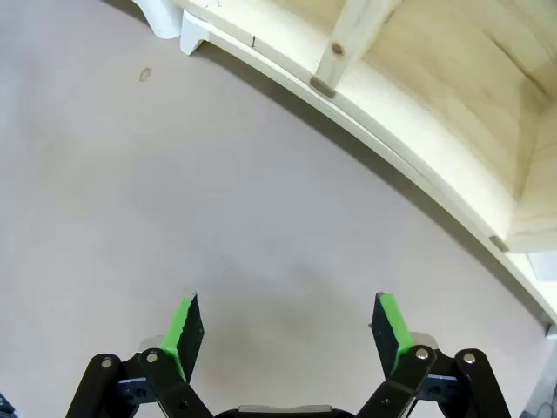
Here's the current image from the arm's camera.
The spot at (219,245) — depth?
25.1 centimetres, roughly.
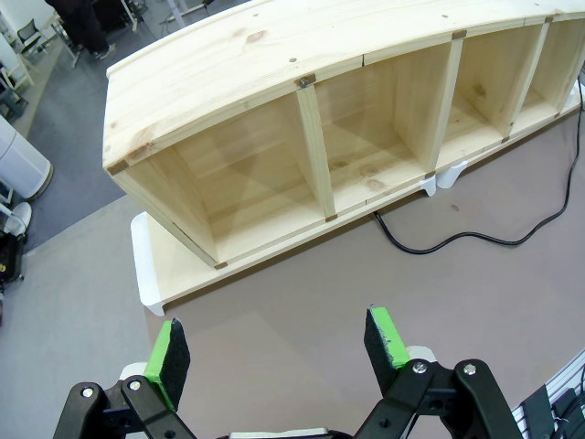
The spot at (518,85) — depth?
41.5 centimetres, roughly.
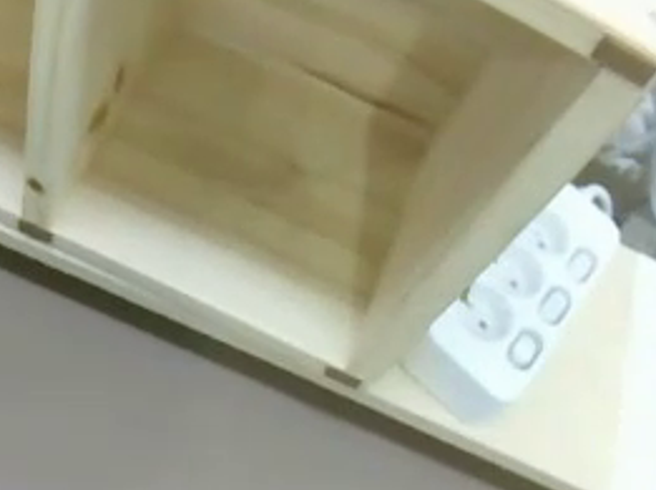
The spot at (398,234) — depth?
53.4 centimetres, roughly.
